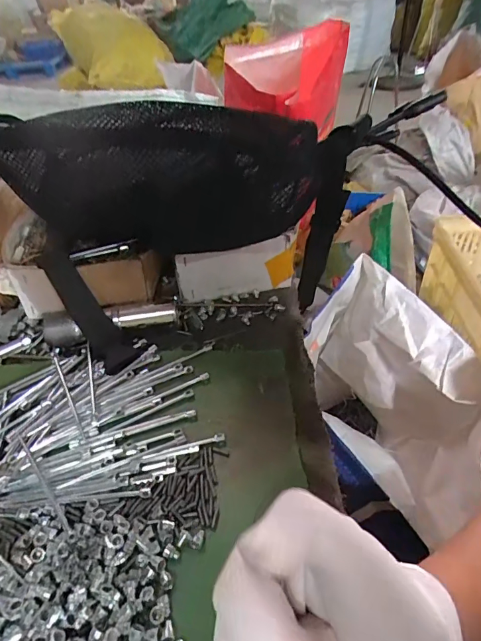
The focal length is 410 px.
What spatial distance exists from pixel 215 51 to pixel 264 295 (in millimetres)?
2015

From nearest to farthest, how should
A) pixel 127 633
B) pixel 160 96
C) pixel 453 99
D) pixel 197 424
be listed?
1. pixel 127 633
2. pixel 197 424
3. pixel 160 96
4. pixel 453 99

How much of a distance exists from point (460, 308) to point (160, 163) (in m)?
0.558

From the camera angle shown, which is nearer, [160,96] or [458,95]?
[160,96]

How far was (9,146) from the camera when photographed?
1.164ft

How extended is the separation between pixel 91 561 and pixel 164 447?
0.270ft

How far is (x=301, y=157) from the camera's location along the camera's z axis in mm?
329

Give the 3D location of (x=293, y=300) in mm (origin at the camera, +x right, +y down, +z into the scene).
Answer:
(55, -21, 435)

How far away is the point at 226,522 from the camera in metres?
0.262

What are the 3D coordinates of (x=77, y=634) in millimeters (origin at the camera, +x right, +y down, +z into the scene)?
(-86, 165, 217)

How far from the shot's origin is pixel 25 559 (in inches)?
9.74

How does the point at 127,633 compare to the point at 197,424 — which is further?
the point at 197,424

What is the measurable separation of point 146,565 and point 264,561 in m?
0.126

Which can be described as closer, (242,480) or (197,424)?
(242,480)

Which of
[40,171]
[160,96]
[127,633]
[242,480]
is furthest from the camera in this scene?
[160,96]

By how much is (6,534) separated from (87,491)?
53 millimetres

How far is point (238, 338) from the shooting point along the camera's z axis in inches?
15.33

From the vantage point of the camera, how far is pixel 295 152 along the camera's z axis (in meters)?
0.322

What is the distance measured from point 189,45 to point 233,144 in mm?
2094

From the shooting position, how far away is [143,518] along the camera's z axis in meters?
0.262

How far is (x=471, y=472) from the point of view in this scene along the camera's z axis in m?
0.527

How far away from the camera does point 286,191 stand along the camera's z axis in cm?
37.1

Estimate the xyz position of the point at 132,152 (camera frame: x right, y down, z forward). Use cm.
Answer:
(-8.9, -13.9, 34.3)
